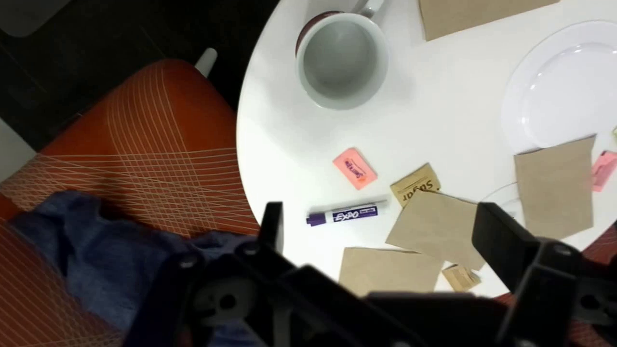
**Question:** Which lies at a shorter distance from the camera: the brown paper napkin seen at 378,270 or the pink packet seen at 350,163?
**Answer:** the pink packet

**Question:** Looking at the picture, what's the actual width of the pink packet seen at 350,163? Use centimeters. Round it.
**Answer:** ~3 cm

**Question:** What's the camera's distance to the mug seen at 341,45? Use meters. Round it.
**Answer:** ~0.41 m

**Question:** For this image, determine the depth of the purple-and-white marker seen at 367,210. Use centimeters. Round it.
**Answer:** ~51 cm

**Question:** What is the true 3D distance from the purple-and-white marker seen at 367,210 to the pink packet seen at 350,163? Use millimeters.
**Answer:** ~79 mm

